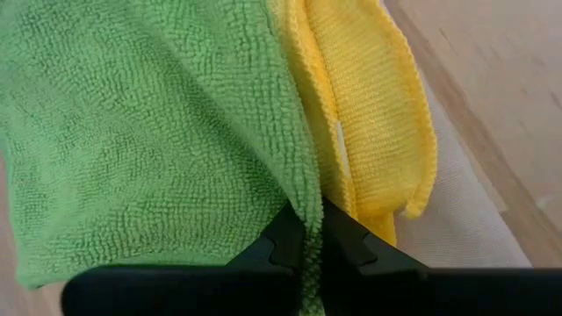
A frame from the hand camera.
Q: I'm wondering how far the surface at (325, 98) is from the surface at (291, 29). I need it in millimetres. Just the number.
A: 31
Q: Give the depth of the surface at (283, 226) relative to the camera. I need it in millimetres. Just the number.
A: 77
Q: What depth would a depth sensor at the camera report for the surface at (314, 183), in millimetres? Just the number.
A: 104
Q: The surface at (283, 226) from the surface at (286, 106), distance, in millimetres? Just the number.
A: 49
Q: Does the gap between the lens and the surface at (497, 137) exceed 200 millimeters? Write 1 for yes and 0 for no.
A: 0
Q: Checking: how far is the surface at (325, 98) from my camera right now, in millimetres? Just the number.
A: 115
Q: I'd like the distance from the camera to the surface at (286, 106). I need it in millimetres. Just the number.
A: 108
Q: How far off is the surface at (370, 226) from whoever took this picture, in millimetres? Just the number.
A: 116
